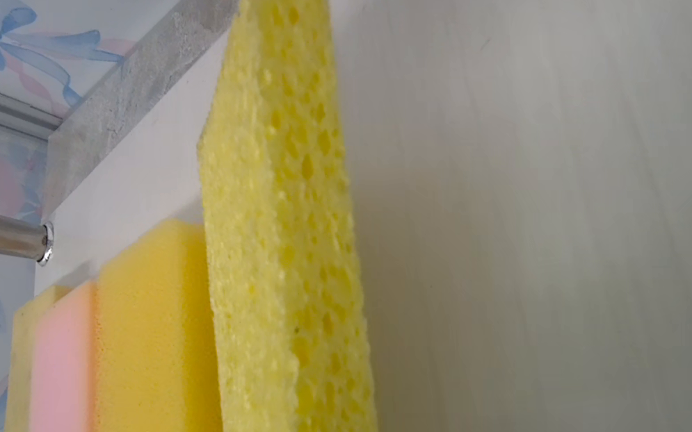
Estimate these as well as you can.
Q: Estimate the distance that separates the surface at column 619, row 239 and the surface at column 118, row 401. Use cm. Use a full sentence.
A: The distance separating the surface at column 619, row 239 and the surface at column 118, row 401 is roughly 17.4 centimeters.
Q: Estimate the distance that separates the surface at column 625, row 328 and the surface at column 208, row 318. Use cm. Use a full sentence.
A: The distance separating the surface at column 625, row 328 and the surface at column 208, row 318 is roughly 12.5 centimeters.
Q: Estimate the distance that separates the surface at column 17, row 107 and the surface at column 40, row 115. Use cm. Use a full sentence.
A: The distance separating the surface at column 17, row 107 and the surface at column 40, row 115 is roughly 2.6 centimeters.
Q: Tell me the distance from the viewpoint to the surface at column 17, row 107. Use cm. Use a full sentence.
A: From the lens, the surface at column 17, row 107 is about 60.0 centimeters away.
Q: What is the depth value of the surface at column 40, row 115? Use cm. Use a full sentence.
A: The surface at column 40, row 115 has a depth from the camera of 61.9 centimeters.
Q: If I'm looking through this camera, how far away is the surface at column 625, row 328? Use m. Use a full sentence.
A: The range from the camera to the surface at column 625, row 328 is 0.096 meters.
